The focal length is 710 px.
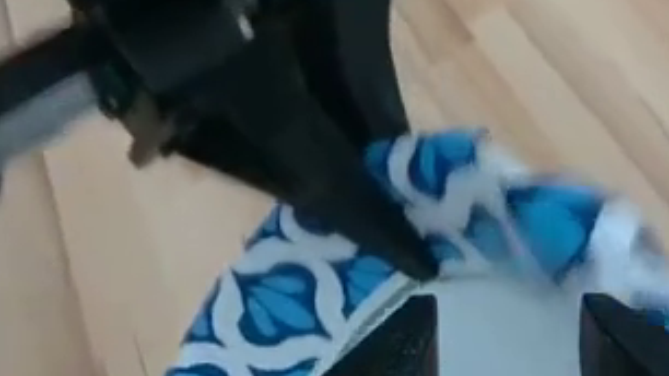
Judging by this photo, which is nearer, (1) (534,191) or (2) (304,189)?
(1) (534,191)

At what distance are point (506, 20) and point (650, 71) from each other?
80mm

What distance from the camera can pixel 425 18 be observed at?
0.379m

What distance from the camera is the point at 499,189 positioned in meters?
0.142

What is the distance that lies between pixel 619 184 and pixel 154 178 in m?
0.233

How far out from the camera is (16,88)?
0.491ft

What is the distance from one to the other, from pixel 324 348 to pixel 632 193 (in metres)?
0.165

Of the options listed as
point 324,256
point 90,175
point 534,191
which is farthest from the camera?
point 90,175

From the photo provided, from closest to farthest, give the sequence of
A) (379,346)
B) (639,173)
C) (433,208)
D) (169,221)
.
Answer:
(379,346) < (433,208) < (639,173) < (169,221)

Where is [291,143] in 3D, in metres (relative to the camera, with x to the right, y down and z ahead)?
(-0.009, -0.010, 0.163)

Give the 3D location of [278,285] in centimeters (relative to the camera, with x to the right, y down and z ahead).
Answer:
(-1.5, 2.9, 21.5)

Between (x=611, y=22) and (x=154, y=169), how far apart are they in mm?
246

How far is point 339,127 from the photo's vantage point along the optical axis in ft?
0.599

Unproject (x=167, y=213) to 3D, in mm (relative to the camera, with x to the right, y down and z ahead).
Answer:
(-81, 13, 370)

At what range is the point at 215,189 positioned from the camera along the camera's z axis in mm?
367

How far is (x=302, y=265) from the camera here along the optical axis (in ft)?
0.689

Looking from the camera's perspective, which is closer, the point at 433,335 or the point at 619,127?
the point at 433,335

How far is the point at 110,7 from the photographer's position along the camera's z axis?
148mm

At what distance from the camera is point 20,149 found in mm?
153

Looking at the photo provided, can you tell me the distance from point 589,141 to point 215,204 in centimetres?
18.4

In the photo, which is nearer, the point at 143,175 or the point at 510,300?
the point at 510,300

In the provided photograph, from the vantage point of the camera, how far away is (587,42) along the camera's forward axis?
340 mm
